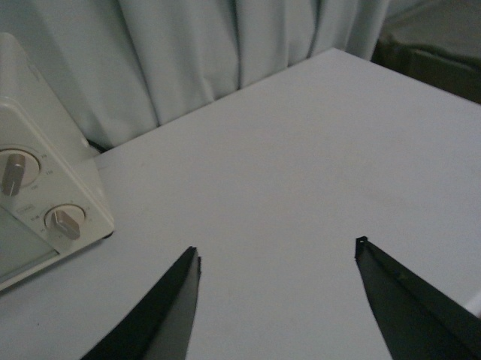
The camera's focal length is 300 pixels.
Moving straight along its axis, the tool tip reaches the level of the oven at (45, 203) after 15.4 centimetres.
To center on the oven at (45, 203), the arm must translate left.
